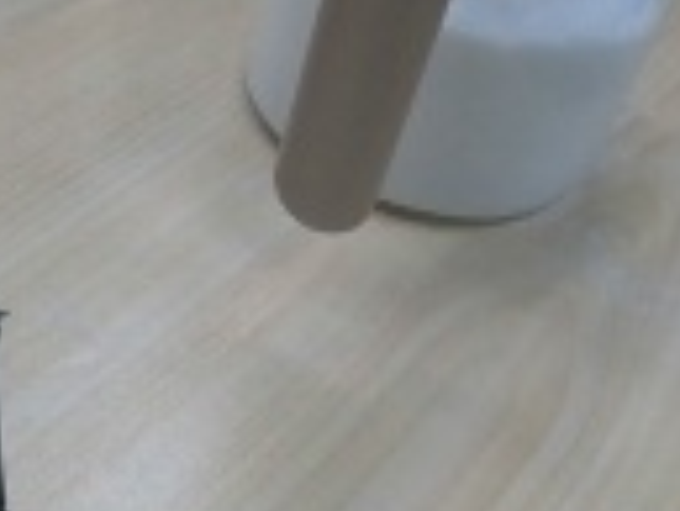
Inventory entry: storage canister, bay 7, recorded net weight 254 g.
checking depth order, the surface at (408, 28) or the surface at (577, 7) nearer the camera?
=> The surface at (408, 28)
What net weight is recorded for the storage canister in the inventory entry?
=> The recorded net weight of the storage canister is 254 g.
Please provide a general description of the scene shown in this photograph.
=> The photograph is a blurry close-up of a pale surface with a wood-grain pattern. A light-coloured, rounded vessel stands near the top, with a brownish bar that has a rounded end in front of it. Small dark shapes are just visible at the left edge.
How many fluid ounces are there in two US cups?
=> There are 16 US fluid ounces in two US cups.
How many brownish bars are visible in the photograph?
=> There is one brownish bar visible.
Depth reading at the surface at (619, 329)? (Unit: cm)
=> 22.2 centimetres
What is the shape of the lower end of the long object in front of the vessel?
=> The lower end of the long object is rounded.
